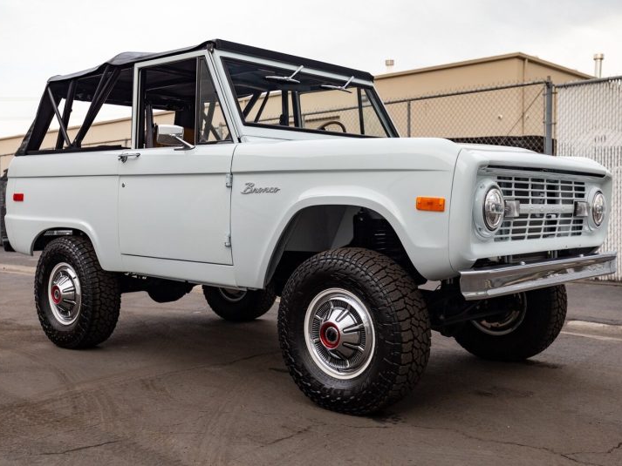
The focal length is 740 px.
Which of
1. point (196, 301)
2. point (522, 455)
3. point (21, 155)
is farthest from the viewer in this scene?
point (196, 301)

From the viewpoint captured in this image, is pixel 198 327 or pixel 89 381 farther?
pixel 198 327

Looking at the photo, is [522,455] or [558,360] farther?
[558,360]

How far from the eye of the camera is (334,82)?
5769mm

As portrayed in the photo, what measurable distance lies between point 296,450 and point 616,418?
1.82 m

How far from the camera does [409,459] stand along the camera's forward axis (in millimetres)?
3419

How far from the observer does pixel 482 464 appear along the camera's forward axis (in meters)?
3.36

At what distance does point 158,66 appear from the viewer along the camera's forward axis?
541 cm

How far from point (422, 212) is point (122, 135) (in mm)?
20389

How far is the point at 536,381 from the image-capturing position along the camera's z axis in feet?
15.8

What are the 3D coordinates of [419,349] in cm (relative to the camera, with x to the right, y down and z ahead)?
(56, 60, 385)

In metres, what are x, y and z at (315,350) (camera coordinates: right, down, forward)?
(0.02, 0.67, 4.24)

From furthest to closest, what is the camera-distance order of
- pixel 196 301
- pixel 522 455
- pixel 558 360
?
1. pixel 196 301
2. pixel 558 360
3. pixel 522 455

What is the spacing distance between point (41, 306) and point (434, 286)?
4910 millimetres

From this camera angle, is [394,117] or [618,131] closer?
[618,131]

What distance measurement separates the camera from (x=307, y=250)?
4695mm

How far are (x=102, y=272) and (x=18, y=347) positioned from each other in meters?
0.98

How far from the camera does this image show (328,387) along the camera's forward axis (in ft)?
13.5

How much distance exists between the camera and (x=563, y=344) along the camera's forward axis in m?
5.99

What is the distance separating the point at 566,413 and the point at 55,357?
11.8ft

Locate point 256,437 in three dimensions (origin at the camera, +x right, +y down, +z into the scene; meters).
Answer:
(-0.27, 1.03, 3.71)

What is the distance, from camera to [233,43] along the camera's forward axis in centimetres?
513

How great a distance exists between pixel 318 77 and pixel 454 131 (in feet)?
34.8
